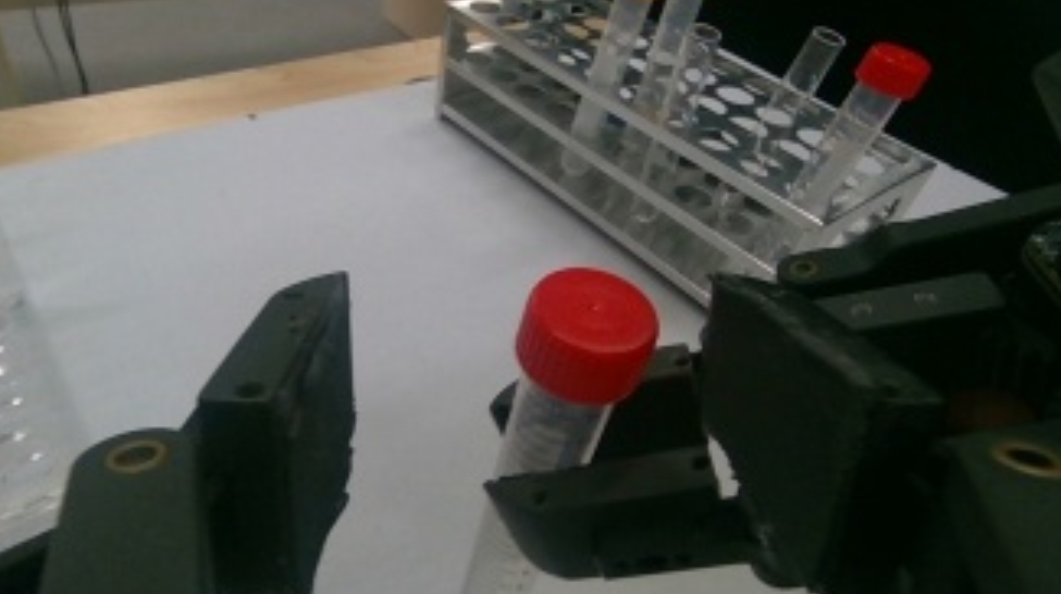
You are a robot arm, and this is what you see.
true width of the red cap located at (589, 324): 1.9 centimetres.
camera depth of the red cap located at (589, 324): 10.5 centimetres.
